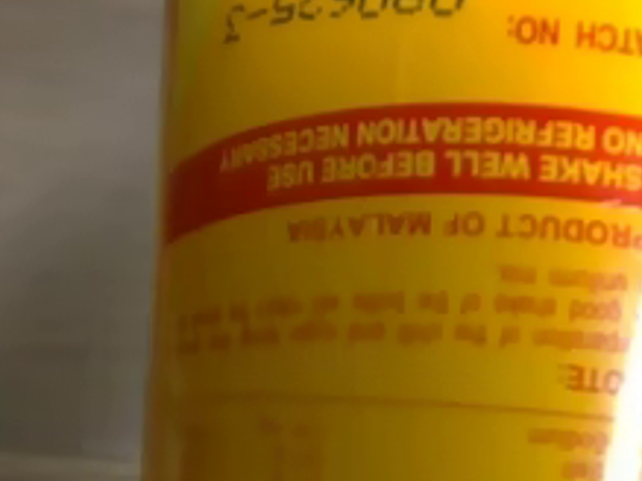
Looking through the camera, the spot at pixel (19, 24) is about 47.4 centimetres away.
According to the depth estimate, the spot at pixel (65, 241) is 46.0 centimetres from the camera.
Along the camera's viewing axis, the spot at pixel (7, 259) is 45.5 centimetres out.
